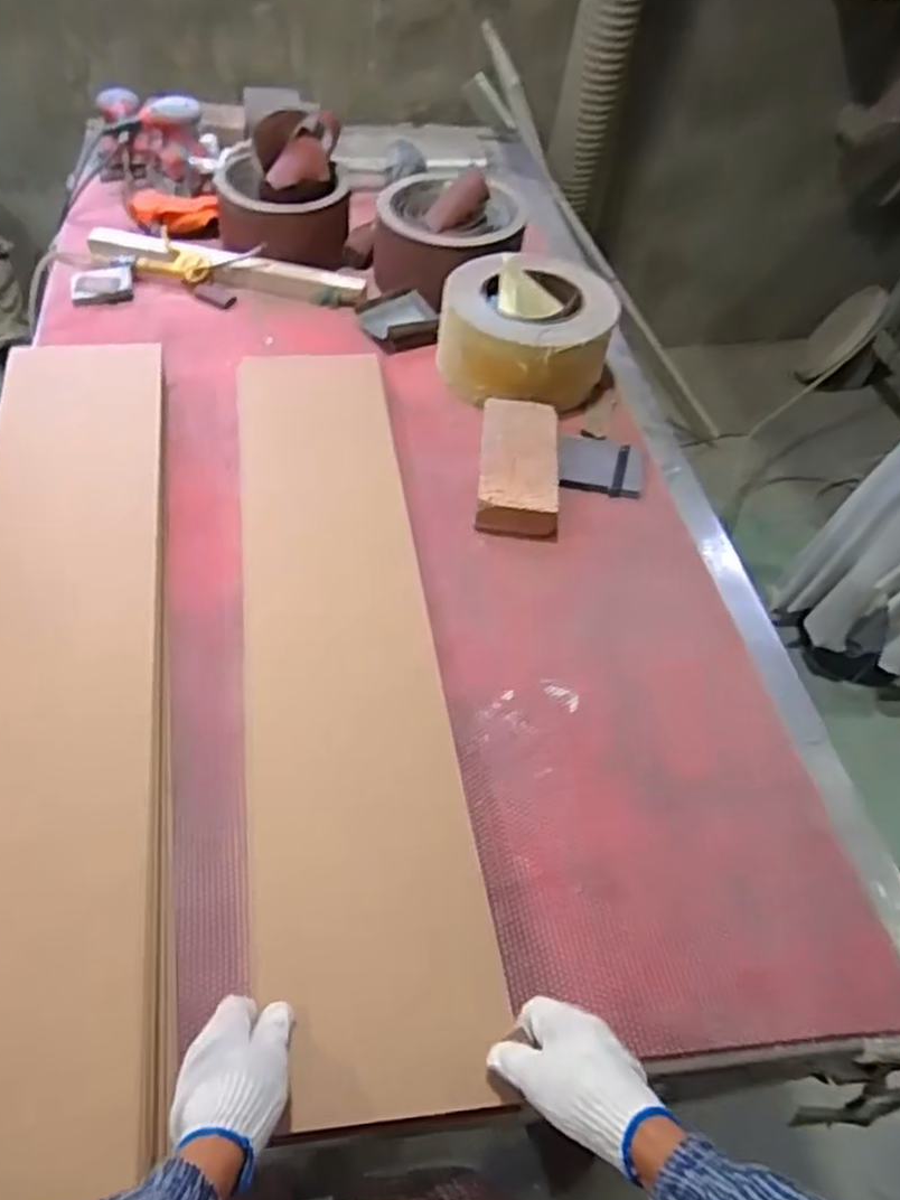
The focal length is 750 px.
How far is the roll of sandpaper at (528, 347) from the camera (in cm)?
110.8
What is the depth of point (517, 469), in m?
0.99
